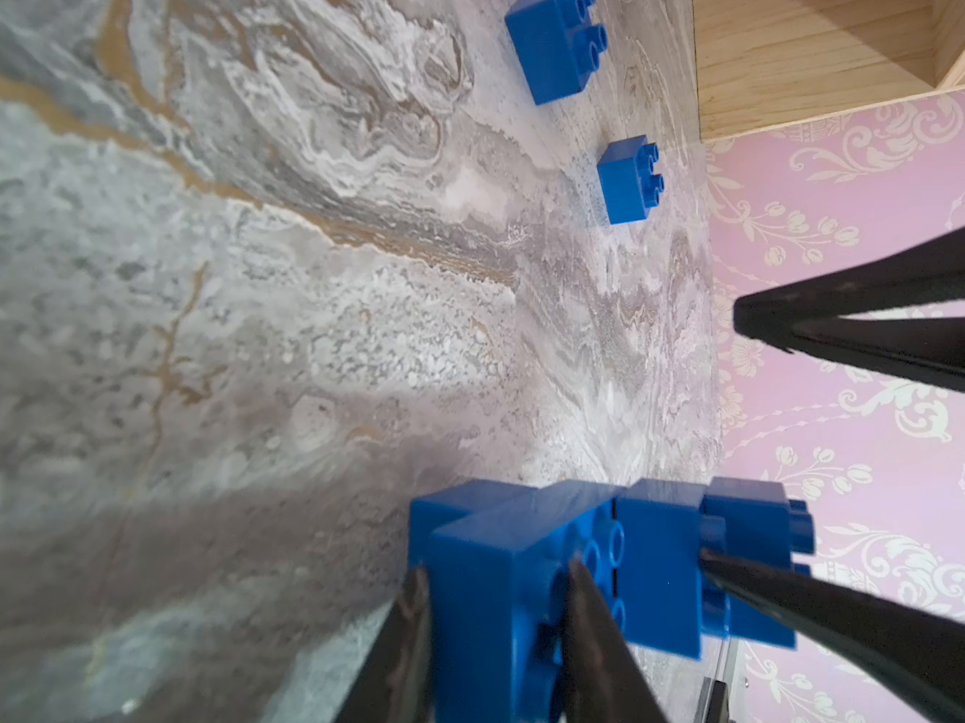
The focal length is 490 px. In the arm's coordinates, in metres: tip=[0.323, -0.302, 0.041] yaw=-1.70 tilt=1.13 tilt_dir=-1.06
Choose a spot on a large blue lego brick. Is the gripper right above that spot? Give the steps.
Large blue lego brick: pixel (496, 558)
Going straight down, the gripper lands at: (387, 557)
Error right in the image: about -0.010 m, ignoring height (the point only appears right of the landing spot because of the viewpoint)
Error up in the image: about 0.010 m
Image right, in the arm's axes = (cos(yaw), sin(yaw)) = (cos(-1.70), sin(-1.70)) = (-0.129, -0.992)
Image up, in the arm's axes = (-sin(yaw), cos(yaw)) = (0.992, -0.129)
Move = error right * image right + error up * image up = -0.010 * (-0.129, -0.992) + 0.010 * (0.992, -0.129) = (0.011, 0.009) m
New position = tip + move = (0.323, -0.302) + (0.011, 0.009) = (0.334, -0.293) m
Distance to move = sqrt(0.011^2 + 0.009^2) = 0.014 m
Lined up (within 0.02 m)? 0.014 < 0.02, so yes
